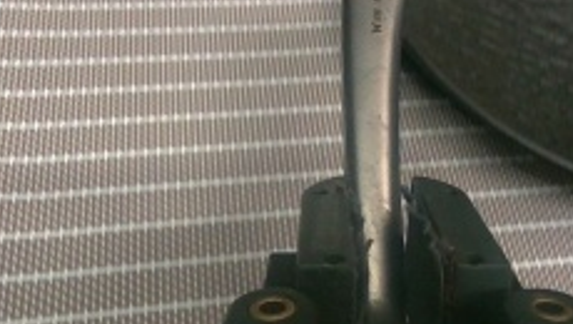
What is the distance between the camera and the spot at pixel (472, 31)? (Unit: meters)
0.19 m

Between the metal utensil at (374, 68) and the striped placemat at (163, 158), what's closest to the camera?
the metal utensil

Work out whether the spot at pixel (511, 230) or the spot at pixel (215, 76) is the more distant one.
the spot at pixel (215, 76)

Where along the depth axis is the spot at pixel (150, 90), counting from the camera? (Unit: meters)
0.19 m

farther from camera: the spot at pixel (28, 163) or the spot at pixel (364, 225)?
the spot at pixel (28, 163)

